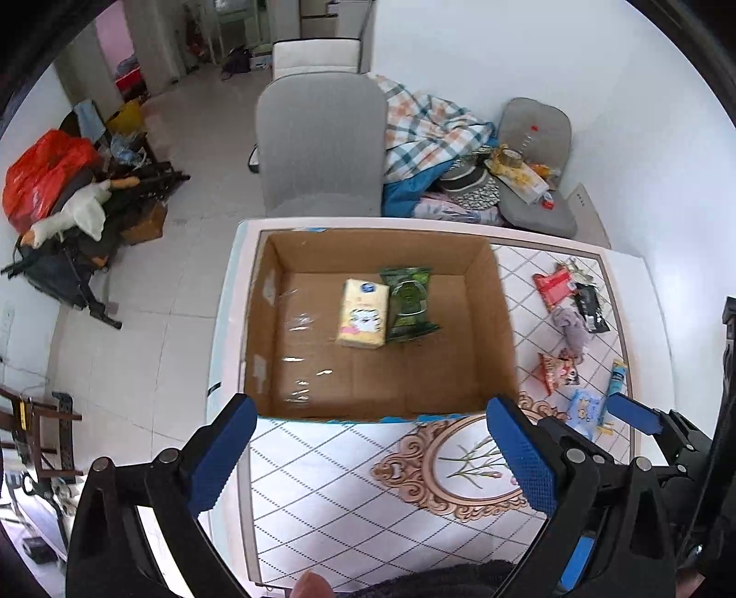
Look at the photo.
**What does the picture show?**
A view over a table with an open cardboard box holding two packs, with small packets beside it and gripper parts in the foreground.

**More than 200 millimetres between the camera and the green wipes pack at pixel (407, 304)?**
yes

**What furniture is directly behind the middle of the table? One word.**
Chair

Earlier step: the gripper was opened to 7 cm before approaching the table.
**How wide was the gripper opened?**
7 cm

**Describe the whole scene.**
An open cardboard box sits on a table with a patterned cover, holding a pale yellow pack and a green pack, with more small packs to its right. Grey chairs stand behind the table, one piled with clutter next to a checked cloth. A tiled floor with a heap of belongings is on the left, and black and blue gripper parts show at the bottom.

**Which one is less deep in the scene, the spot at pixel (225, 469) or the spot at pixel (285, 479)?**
spot at pixel (225, 469)

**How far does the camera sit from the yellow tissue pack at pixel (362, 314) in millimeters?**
391

